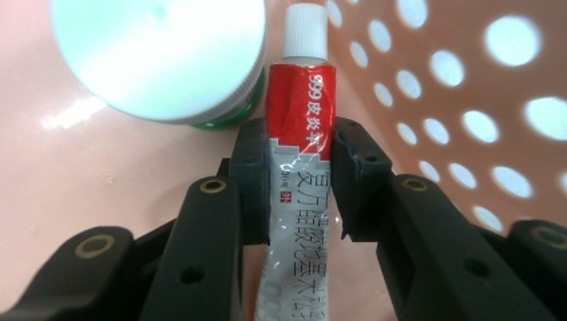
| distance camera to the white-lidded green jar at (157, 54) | 5.6 centimetres |
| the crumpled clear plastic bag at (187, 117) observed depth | not found |
